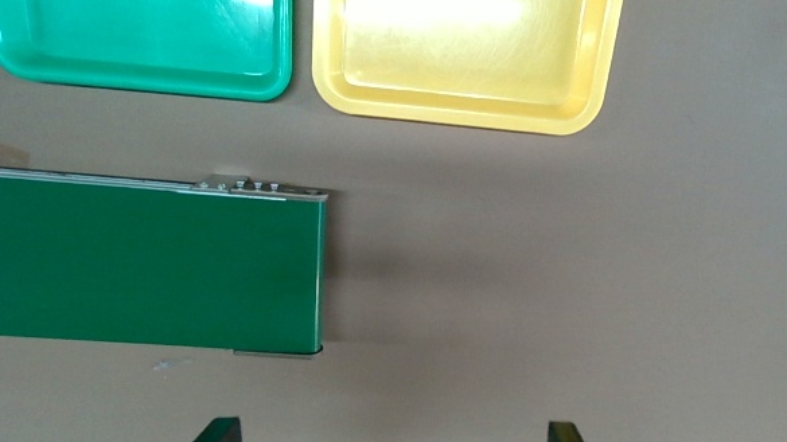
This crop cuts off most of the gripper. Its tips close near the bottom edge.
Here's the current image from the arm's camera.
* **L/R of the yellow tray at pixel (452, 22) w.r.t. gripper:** Right
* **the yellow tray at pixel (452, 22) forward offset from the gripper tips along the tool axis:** 33.7 cm
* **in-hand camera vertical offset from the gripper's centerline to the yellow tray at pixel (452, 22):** 22.6 cm up
